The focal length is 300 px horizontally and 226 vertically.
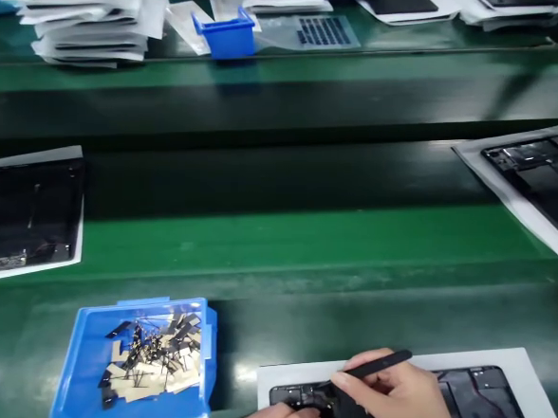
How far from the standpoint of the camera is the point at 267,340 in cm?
31.5

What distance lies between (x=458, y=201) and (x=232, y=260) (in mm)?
372

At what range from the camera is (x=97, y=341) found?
0.967ft

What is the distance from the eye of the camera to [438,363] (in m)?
0.28

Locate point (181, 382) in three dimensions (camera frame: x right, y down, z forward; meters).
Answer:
(-0.098, 0.229, 0.276)

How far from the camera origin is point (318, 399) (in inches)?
10.30

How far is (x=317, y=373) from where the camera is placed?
0.898ft

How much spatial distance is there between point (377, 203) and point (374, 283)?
0.615 ft

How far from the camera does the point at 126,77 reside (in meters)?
0.76

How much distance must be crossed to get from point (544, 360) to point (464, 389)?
0.10 m

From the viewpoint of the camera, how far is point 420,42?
0.74 metres

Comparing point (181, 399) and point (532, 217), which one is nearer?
point (181, 399)

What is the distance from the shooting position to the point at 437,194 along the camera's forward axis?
487 mm

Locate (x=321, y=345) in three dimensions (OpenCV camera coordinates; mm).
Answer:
(47, 202, 308)

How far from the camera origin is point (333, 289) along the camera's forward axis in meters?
0.35

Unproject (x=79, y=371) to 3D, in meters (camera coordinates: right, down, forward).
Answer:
(-0.186, 0.201, 0.266)

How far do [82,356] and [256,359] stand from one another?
0.17 meters

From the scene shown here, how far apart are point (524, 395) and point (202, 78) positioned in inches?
35.87

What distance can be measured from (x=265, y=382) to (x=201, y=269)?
0.19 meters
